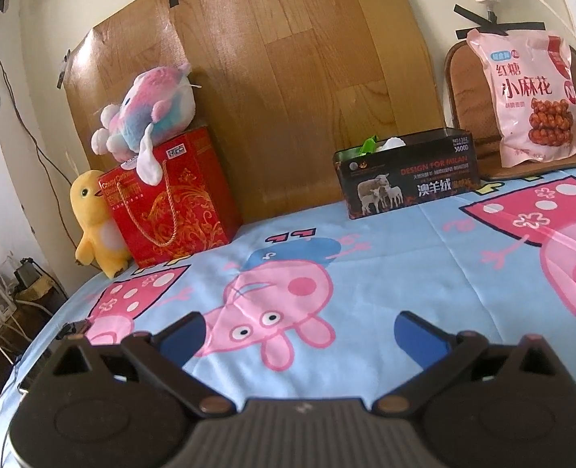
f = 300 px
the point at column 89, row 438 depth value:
3.9 cm
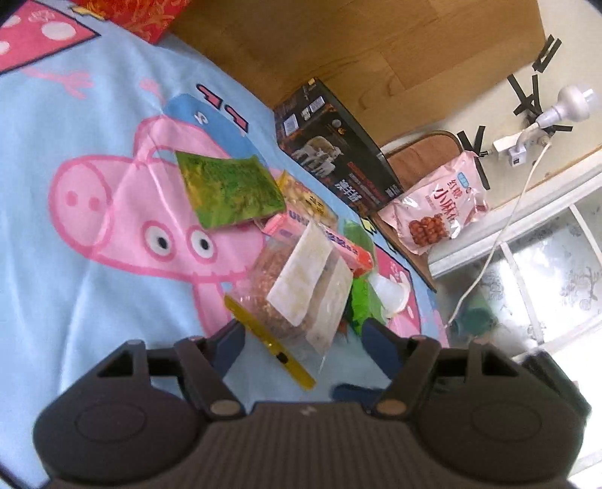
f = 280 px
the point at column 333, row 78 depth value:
37.5 cm
